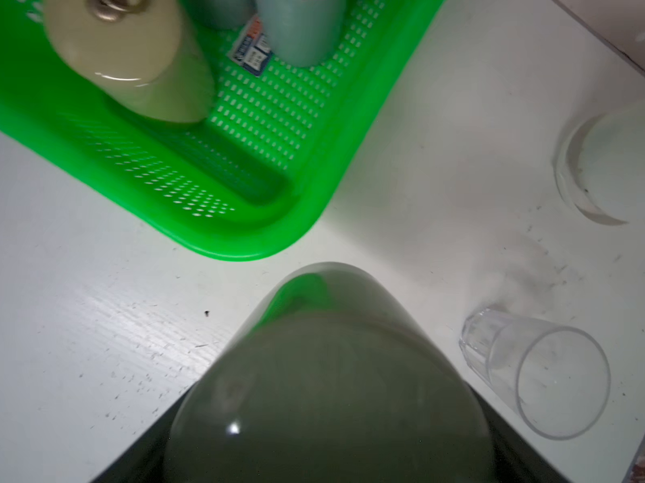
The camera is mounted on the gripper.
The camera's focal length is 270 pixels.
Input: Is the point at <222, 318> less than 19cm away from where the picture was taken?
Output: Nope.
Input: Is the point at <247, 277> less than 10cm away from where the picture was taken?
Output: Nope.
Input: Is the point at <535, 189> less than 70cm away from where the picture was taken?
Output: Yep.
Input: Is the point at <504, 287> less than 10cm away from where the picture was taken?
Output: Nope.
